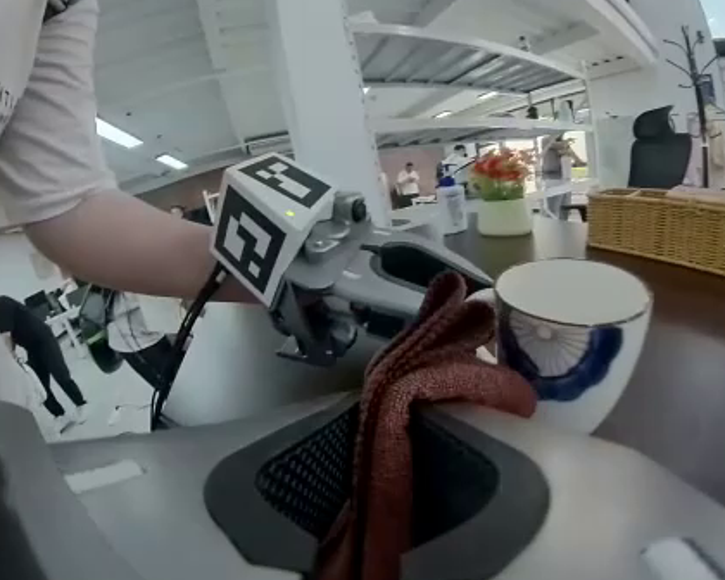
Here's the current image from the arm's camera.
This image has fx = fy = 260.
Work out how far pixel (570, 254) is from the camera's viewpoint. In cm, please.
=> 34.1 centimetres
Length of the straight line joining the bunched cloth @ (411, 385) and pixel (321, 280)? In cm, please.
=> 8.2 centimetres
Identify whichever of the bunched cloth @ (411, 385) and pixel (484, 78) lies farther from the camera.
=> Pixel (484, 78)
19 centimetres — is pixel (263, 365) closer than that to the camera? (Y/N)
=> N
